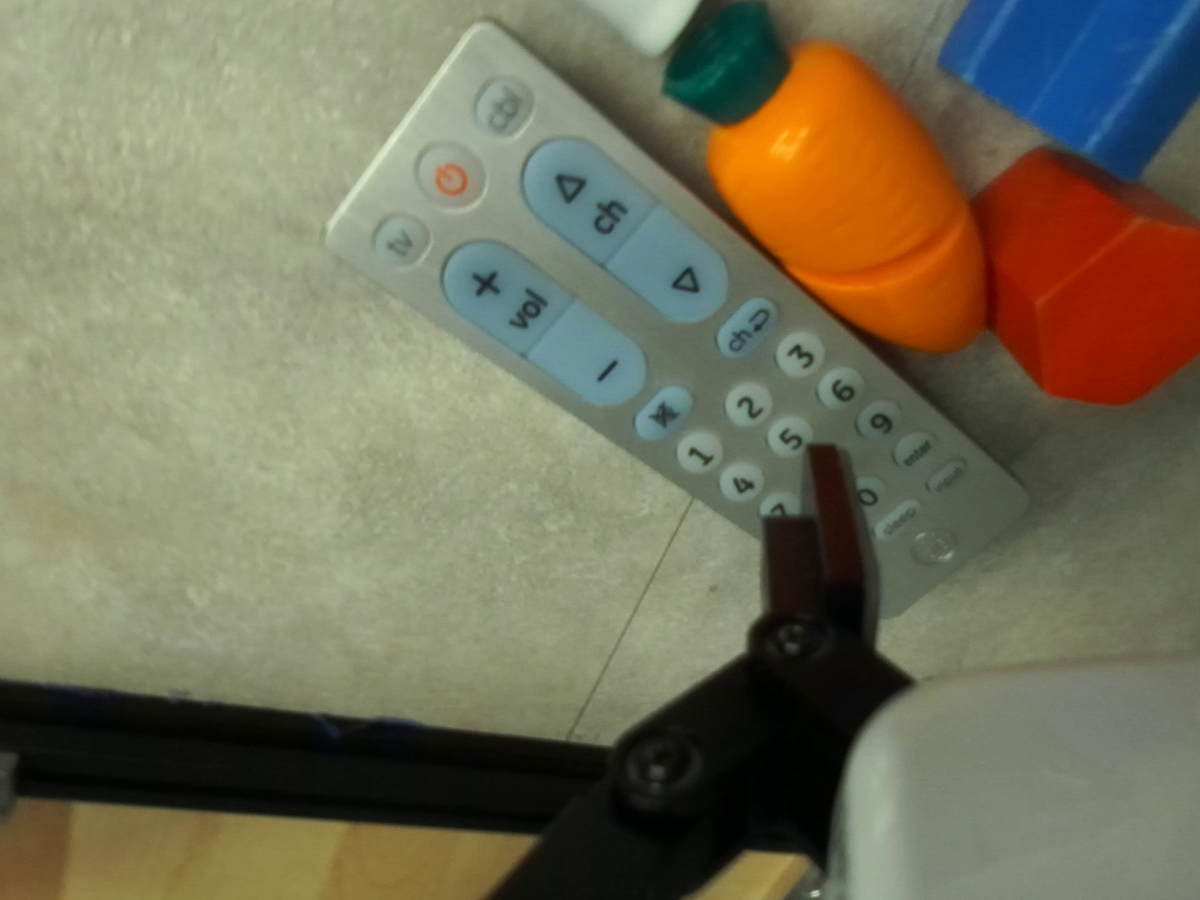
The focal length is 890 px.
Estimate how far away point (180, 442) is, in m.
0.19
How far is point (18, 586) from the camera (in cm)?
20.0
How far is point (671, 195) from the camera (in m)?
0.15
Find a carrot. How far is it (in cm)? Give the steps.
Pixel: (852, 192)
Edge pixels: (766, 247), (914, 115)
Apparent size = √((914 - 766)² + (247 - 115)²) = 198 px
True size ≈ 3.2 cm
Distance from the camera = focal length × true size / apparent size = 890 × 3.2 / 198 = 14.4 cm
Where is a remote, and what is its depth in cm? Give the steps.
Pixel: (567, 317)
Edge pixels: (619, 445), (758, 251)
Apparent size = √((758 - 619)² + (445 - 251)²) = 239 px
True size ≈ 4.7 cm
Distance from the camera = focal length × true size / apparent size = 890 × 4.7 / 239 = 17.5 cm
